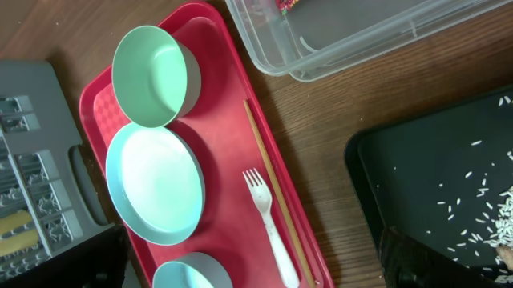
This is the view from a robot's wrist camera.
Does shifting the gripper rightward move it away from the black tray near (414, 154)? (yes/no)
Answer:
no
In the picture, would the light blue bowl near (202, 271) be moved right or left to get to the black tray near (414, 154)?
Answer:
right
Given that the white fork near (260, 193) won't move, must the black tray near (414, 154) go left or right to reach it?
Answer:
left
